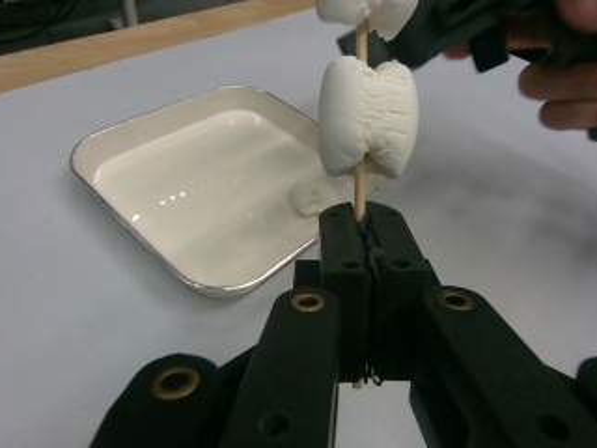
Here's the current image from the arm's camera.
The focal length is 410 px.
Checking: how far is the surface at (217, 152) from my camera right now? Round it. 11 inches
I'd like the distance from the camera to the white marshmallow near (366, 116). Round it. 4 inches
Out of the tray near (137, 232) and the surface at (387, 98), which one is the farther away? the tray near (137, 232)
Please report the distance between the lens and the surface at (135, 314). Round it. 8 inches
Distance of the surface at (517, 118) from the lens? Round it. 15 inches
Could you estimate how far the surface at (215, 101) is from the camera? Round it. 12 inches
